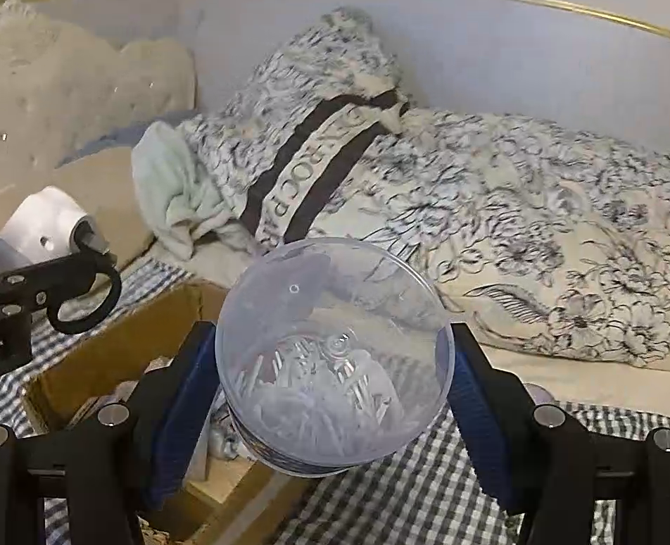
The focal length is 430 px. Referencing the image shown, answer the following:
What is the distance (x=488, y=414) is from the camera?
8.3cm

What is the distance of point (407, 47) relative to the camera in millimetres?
1226

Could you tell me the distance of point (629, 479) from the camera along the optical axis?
0.06 metres

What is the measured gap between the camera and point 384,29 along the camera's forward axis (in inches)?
48.51

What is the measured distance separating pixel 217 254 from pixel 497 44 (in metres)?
0.98

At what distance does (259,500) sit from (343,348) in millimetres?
265

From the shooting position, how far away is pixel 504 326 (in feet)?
2.02

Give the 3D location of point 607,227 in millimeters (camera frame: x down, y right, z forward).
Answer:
(-68, 494, 676)

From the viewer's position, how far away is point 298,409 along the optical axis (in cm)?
10.1

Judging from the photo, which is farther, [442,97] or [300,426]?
[442,97]

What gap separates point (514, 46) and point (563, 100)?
21.5 cm

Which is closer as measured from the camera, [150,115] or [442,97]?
[442,97]

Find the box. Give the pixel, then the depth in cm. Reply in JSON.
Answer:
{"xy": [105, 362], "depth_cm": 42.1}

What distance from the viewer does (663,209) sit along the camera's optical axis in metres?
0.65

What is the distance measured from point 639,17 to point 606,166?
1.950 feet

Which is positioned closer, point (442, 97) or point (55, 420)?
point (55, 420)

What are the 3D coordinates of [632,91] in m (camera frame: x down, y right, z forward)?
(-0.487, 0.861, 0.951)

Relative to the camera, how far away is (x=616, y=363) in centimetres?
59.3

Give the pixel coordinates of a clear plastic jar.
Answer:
(336, 356)
